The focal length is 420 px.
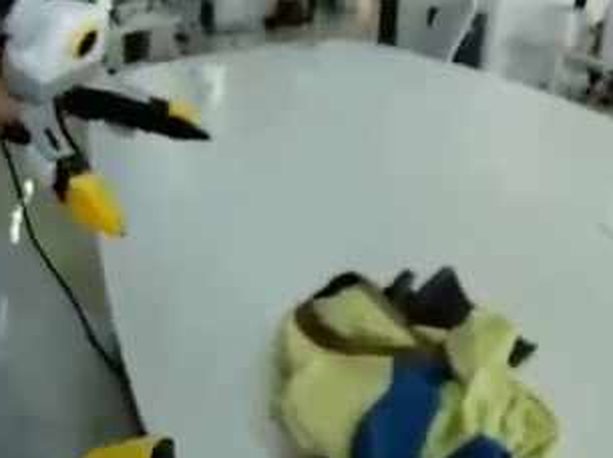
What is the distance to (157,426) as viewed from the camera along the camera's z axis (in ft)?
0.96

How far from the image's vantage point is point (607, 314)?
1.120 feet

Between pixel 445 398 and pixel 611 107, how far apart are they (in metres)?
4.86

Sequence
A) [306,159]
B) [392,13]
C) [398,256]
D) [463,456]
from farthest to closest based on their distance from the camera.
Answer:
1. [392,13]
2. [306,159]
3. [398,256]
4. [463,456]

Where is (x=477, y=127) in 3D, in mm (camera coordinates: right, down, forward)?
(336, -211, 798)

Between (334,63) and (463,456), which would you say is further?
(334,63)

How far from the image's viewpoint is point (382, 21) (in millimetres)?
3553

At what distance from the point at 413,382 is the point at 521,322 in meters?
0.17

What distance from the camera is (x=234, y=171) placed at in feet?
2.16

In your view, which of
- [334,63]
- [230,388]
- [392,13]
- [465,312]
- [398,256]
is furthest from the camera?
[392,13]

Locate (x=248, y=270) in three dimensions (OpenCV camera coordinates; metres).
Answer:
(-0.063, 0.042, 0.449)

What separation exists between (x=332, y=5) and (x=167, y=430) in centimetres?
839.6

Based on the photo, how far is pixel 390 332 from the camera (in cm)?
29.7

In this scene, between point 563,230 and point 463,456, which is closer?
point 463,456

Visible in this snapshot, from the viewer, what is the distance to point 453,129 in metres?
0.79

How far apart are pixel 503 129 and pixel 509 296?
538 millimetres

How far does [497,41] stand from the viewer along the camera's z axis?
256.8 centimetres

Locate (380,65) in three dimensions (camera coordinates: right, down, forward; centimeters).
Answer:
(22.4, -54.8, 133.8)

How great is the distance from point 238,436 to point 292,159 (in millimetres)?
480

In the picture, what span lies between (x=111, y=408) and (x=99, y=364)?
0.06 m

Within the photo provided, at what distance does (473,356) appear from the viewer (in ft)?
0.87

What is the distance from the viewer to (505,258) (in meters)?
0.43

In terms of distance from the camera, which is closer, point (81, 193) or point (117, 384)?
point (81, 193)
